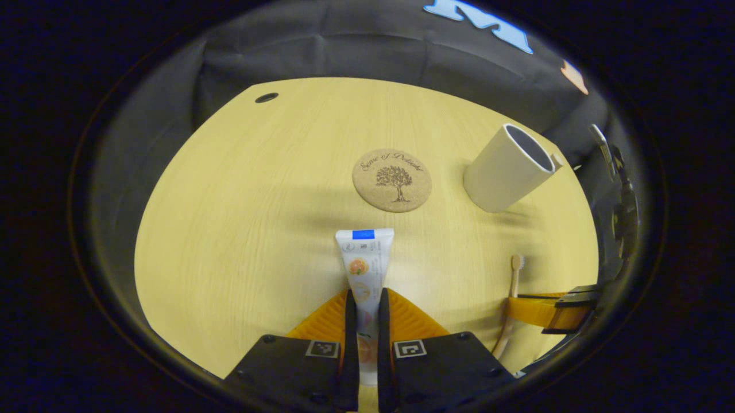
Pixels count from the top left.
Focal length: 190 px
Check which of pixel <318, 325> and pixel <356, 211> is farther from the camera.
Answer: Pixel <356, 211>
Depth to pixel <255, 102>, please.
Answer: Approx. 31.8 cm
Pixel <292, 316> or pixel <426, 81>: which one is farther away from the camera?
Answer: Pixel <426, 81>
